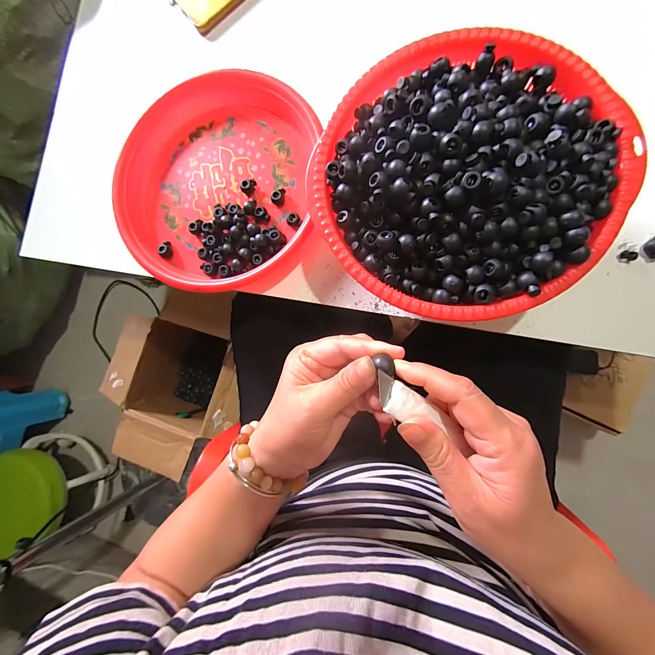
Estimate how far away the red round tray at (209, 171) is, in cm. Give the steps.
Edge pixels: (220, 70), (218, 292)
True size: about 26.0 cm
Size in pixels = sqrt((220 - 218)^2 + (292 - 70)^2) = 222 px
Focal length: about 300 px
Distance = focal length * true size / size in pixels = 300 * 26.0 / 222 = 35.1 cm
